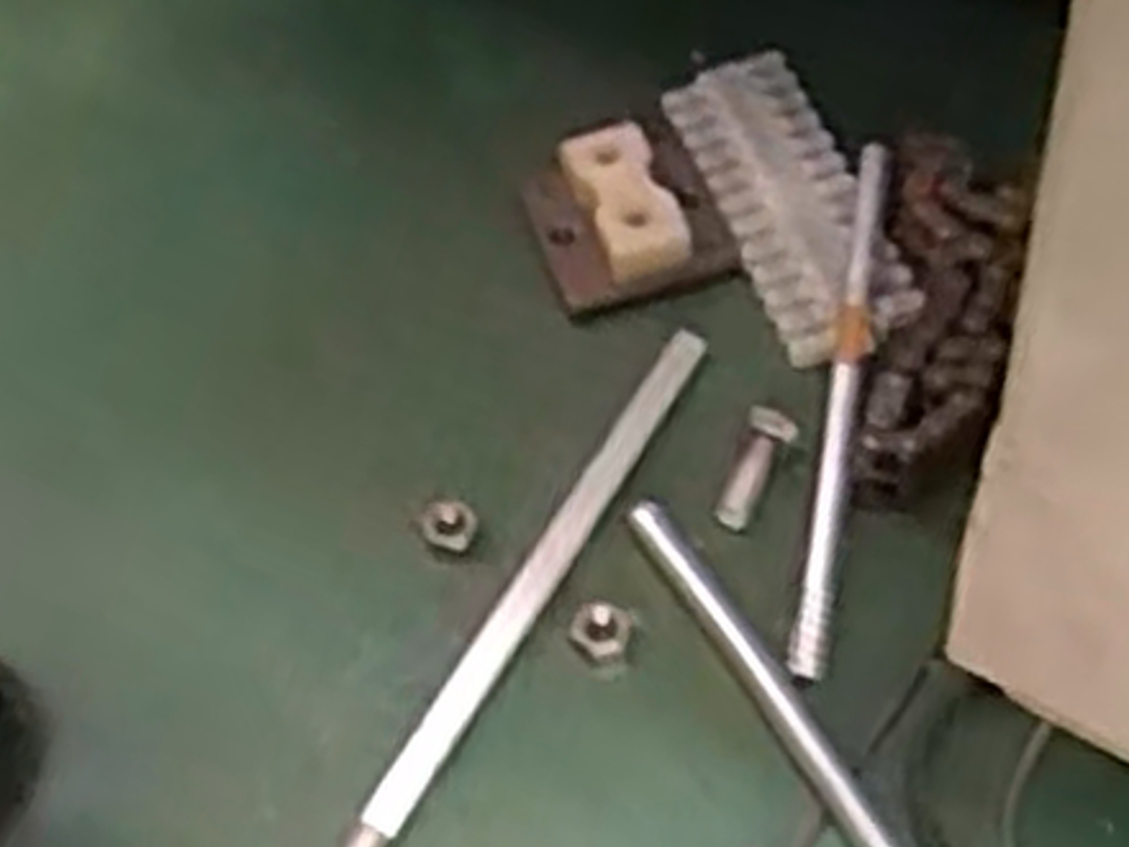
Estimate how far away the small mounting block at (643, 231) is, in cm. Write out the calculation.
Endpoints: (536, 244), (704, 185)
Real size ≈ 6.7 cm
Size in the image = √((704 − 536)² + (244 − 185)²) = 178 px
Focal length ≈ 1870 px
Depth = focal length × real size ÷ size in the image = 1870 × 6.7 ÷ 178 = 70.4 cm
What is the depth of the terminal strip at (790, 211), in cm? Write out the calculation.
Endpoints: (739, 57), (882, 337)
Real size ≈ 11.9 cm
Size in the image = √((882 − 739)² + (337 − 57)²) = 314 px
Depth = focal length × real size ÷ size in the image = 1870 × 11.9 ÷ 314 = 70.9 cm
